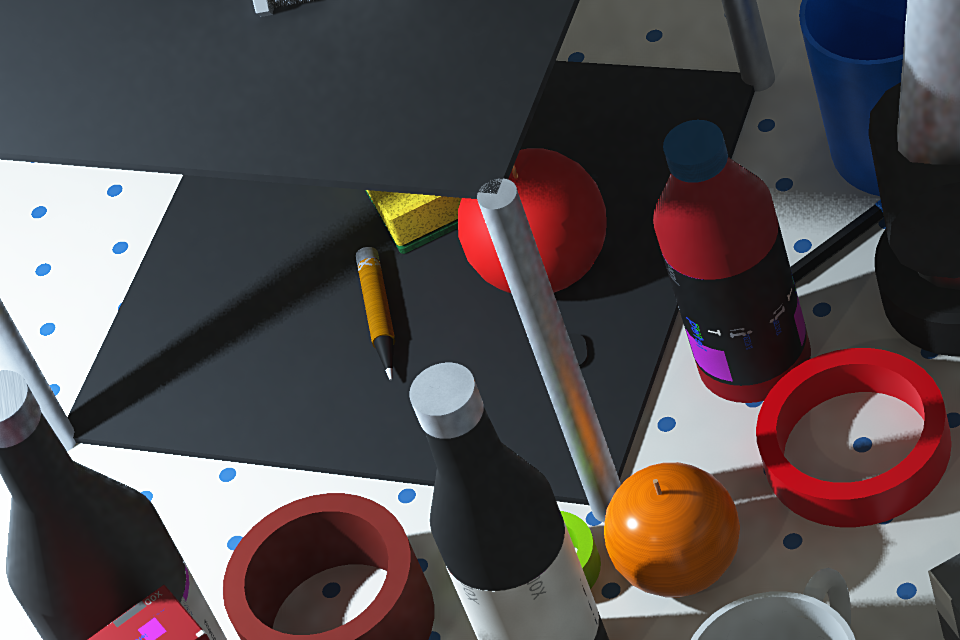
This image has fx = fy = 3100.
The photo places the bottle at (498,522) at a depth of 1.4 m.
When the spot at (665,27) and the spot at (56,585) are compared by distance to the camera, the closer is the spot at (56,585).
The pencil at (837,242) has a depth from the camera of 1.7 m.
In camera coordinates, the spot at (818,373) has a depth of 1.6 m.
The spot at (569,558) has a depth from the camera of 1.5 m.
